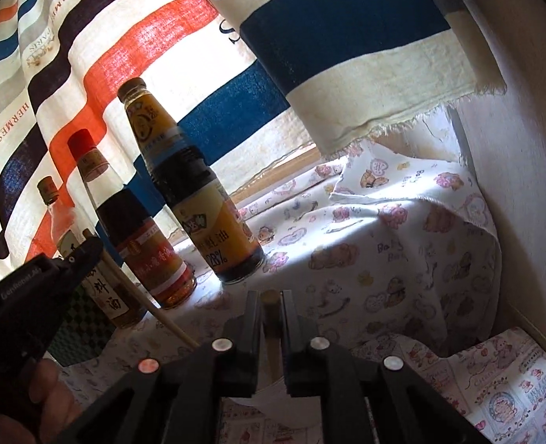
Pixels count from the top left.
Quick one: depth of the point at x=220, y=371? Report lengths in inches.
~2.6 inches
What distance separates the point at x=301, y=241 from the camera? Report lengths in inches.
~9.9 inches
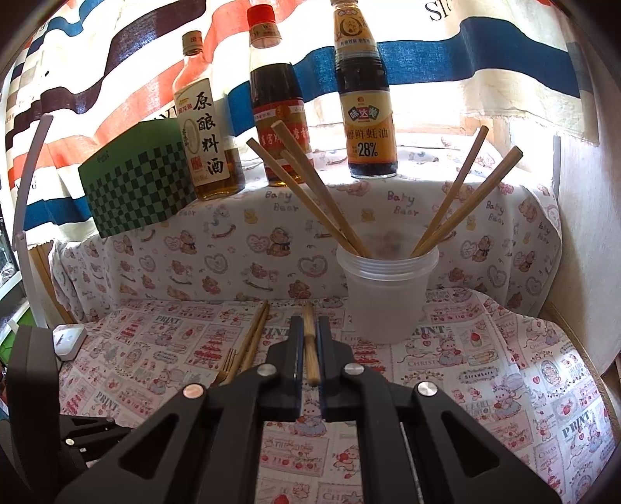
Quick one: depth of the point at x=185, y=160? Report lengths in inches.
~11.1 inches
What distance separates the point at x=206, y=168 from the camera? Report lengths in inches.
~10.5 inches
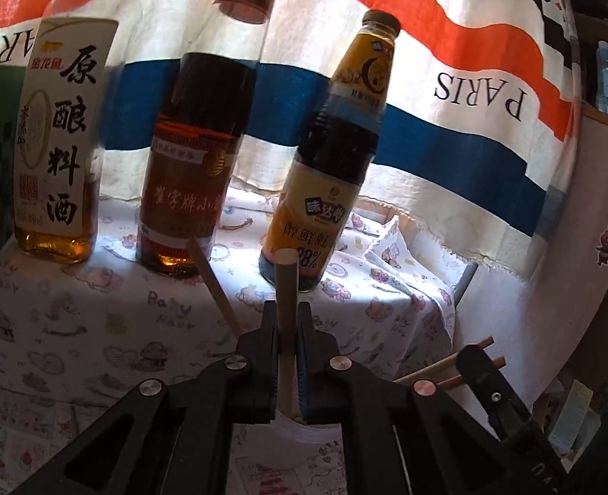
Quick one: depth of the point at x=385, y=165? Report lengths in inches.
~11.2 inches
What distance separates the point at x=260, y=214 from the camera? Report lengths in inches.
~11.7 inches
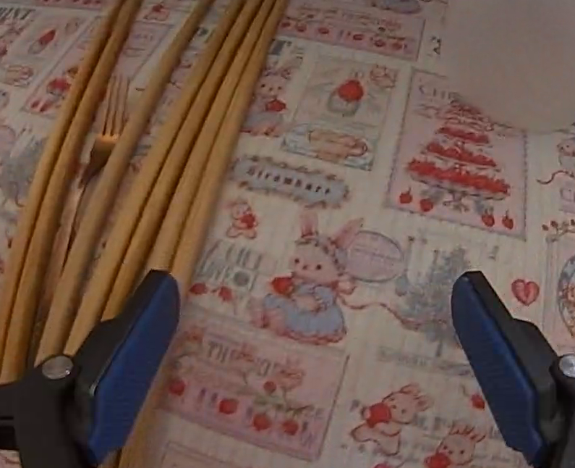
Quick one: depth of the point at x=340, y=15? Report lengths in inches.
~7.8 inches
What distance separates the point at x=222, y=101 from the camera? Report lengths in inches.
~6.8 inches
